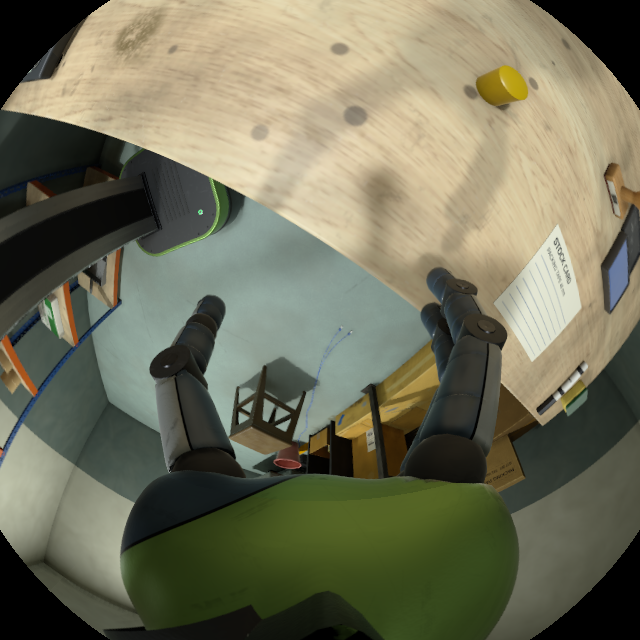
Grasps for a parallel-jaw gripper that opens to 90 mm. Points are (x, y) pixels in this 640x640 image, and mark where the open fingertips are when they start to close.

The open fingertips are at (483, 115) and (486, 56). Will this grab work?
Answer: Yes

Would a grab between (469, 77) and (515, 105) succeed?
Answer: Yes

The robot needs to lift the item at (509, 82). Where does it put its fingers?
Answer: [[474, 60], [511, 118]]

